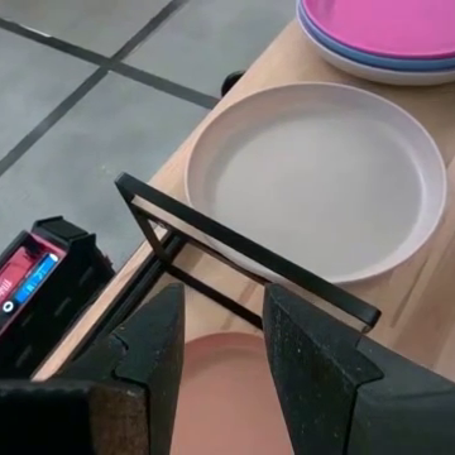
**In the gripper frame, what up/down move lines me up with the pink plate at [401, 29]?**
0.100 m up

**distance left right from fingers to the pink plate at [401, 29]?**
0.173 m to the right

